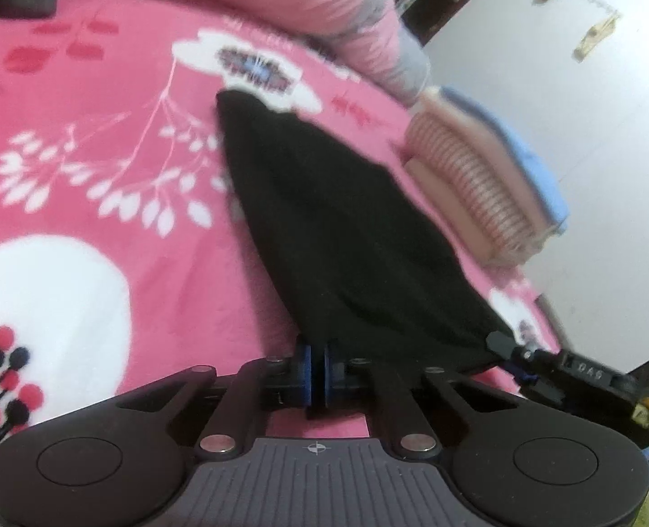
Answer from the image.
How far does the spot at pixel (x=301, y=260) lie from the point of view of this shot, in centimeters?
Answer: about 19.5 centimeters
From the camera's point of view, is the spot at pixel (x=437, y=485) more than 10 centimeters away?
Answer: no
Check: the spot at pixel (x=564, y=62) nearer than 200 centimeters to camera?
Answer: yes
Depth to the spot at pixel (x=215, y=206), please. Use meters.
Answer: about 0.205 meters
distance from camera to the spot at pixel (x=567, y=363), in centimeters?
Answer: about 19.7 centimeters
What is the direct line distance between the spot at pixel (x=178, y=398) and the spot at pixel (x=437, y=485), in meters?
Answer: about 0.064 meters
